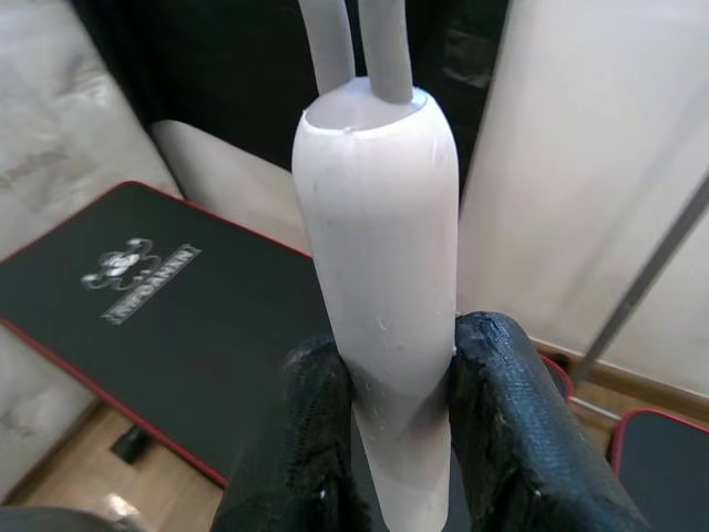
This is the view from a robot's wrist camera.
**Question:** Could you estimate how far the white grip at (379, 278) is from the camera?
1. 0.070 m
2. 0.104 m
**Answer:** 1

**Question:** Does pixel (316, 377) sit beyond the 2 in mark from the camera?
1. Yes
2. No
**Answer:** 1

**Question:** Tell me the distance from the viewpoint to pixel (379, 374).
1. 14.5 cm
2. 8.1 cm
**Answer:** 2

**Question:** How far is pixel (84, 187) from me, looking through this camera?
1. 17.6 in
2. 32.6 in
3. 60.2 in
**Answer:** 2

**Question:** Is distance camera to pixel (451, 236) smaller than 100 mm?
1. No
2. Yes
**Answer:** 2

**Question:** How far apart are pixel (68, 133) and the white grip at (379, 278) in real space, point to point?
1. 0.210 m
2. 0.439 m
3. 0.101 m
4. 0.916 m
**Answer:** 4

